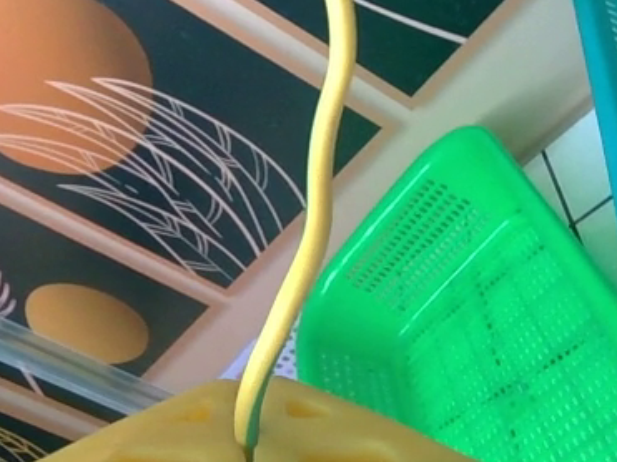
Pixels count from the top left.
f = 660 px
In camera coordinates, the point at x=434, y=62 has a depth of sixty centimetres.
The z-distance from the camera to the point at x=212, y=128 is sixty-six centimetres.
Between the point at x=448, y=88 and the point at x=275, y=276, the more distant from the lens is the point at x=275, y=276.
Taking depth into account, the point at x=609, y=323 and the point at x=448, y=88 are thirty-two centimetres apart.
From the camera, the point at x=579, y=82 is more distant than the point at x=609, y=323 by twenty-six centimetres.
